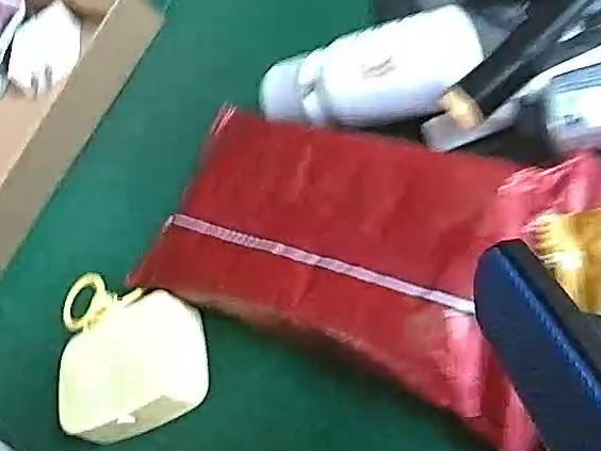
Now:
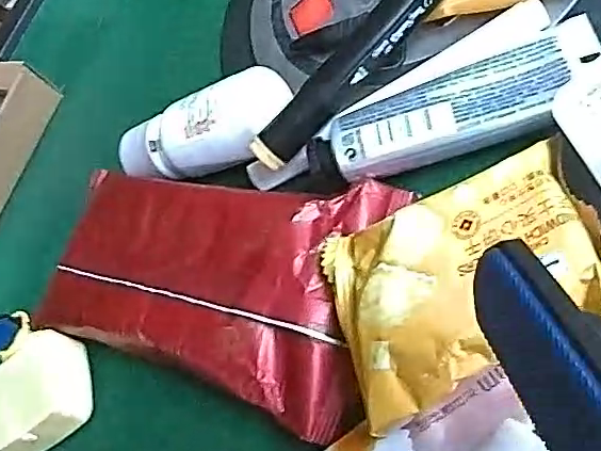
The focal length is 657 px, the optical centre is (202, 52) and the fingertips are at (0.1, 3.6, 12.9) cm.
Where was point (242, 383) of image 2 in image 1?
[429, 379]
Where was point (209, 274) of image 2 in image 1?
[391, 246]
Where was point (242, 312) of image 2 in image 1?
[438, 297]
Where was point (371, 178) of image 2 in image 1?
[587, 150]
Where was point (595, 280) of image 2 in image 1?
out of view
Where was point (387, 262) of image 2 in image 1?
out of view
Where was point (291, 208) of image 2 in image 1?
[498, 176]
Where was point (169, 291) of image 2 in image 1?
[337, 261]
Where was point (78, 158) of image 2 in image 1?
[187, 94]
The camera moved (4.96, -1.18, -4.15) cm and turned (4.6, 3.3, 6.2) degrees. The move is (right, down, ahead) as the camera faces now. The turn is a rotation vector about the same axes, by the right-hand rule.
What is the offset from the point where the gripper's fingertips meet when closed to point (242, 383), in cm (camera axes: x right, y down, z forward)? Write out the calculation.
Match in image 1: (429, 379)
Lens distortion: too large to triangulate
Depth by eye ≈ 18.9 cm
Right of the camera ≈ 1.3 cm
Down from the camera ≈ 10.5 cm
Offset = (right, down, depth) - fingertips = (1.3, 10.5, 18.9) - (0.1, 3.6, 12.9) = (1.2, 6.9, 6.0) cm
Between the fingers? no
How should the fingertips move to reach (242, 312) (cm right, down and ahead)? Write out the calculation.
Match in image 1: (438, 297)
Lens distortion: too large to triangulate
Depth by eye ≈ 20.0 cm
Right of the camera ≈ 1.3 cm
Down from the camera ≈ 8.4 cm
Offset = (right, down, depth) - fingertips = (1.3, 8.4, 20.0) - (0.1, 3.6, 12.9) = (1.2, 4.8, 7.1) cm
Between the fingers? no
